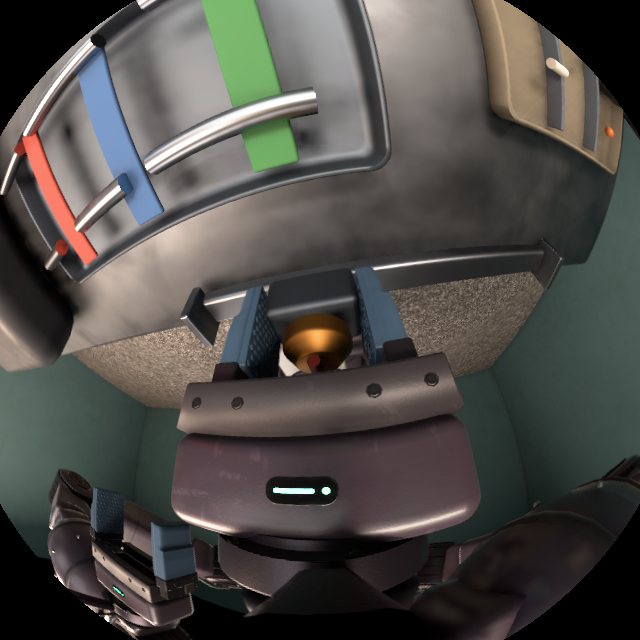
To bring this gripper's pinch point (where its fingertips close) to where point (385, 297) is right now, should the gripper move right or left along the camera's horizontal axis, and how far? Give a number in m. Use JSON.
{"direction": "right", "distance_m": 0.032}

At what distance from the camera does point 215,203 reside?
0.283 ft

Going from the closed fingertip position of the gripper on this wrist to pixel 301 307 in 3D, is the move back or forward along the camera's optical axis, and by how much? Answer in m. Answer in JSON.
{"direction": "back", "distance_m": 0.020}

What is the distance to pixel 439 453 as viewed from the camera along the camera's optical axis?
43 mm

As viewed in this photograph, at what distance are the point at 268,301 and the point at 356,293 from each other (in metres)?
0.047

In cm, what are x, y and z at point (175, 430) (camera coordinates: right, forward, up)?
(-216.9, 256.0, -165.9)

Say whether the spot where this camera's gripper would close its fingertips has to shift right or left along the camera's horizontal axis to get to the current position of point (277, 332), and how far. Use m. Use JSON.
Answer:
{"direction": "left", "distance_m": 0.021}

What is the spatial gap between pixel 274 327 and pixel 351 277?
50 millimetres

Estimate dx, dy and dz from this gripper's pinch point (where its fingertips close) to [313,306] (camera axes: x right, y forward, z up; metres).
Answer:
(0.000, -0.021, -0.004)

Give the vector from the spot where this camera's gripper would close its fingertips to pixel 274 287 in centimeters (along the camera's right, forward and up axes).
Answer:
(-2.2, -0.8, 0.7)

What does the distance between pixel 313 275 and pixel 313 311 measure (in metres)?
0.024

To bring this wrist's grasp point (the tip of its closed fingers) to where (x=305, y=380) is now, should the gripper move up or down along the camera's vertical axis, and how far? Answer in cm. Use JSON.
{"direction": "down", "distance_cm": 3.0}

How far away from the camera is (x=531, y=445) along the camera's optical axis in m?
1.344

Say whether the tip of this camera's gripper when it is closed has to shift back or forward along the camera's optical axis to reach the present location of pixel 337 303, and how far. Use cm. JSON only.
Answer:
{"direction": "back", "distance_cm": 2.2}

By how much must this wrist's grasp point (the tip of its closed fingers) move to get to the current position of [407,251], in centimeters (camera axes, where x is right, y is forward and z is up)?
(6.3, 0.8, 3.6)

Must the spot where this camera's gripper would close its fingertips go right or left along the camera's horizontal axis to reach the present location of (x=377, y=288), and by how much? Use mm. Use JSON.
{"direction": "right", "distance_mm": 30}

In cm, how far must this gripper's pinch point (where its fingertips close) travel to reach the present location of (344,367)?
53.1

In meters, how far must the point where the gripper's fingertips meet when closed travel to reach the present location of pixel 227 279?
0.068

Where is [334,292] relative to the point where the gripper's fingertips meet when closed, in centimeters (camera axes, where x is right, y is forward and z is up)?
(1.1, -2.0, 0.3)

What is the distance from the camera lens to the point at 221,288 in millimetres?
154
